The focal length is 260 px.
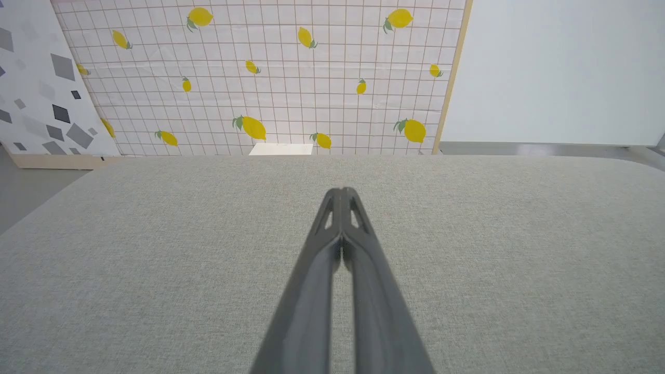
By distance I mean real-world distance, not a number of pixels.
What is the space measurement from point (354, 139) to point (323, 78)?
0.237 metres

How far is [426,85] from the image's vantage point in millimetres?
815

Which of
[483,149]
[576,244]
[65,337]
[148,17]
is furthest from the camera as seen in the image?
[483,149]

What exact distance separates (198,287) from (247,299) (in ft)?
0.161

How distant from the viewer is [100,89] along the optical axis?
853mm

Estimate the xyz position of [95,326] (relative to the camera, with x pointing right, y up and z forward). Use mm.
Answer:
(-191, -121, 199)

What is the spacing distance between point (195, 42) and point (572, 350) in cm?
99.7

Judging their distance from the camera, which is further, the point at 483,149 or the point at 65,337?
the point at 483,149

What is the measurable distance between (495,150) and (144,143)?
145.3 centimetres

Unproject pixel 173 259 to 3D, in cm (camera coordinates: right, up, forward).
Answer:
(-15.7, -8.2, 25.4)

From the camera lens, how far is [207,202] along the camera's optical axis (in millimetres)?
329

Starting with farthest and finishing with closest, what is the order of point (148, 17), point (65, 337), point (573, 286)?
point (148, 17) → point (573, 286) → point (65, 337)

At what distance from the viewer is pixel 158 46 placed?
0.776 metres

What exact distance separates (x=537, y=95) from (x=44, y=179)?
6.569 feet

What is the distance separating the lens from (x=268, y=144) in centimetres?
95.0

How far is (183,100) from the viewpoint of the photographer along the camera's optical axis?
2.861 feet

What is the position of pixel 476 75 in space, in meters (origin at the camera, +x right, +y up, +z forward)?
(0.553, 0.389, 0.953)

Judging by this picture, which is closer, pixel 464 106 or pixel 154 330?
pixel 154 330

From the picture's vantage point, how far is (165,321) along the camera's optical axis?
0.671ft

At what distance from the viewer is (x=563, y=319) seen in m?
0.200

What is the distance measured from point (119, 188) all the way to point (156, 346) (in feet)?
0.882

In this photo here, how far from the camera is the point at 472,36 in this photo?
87.7 centimetres

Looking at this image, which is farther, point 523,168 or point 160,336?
point 523,168
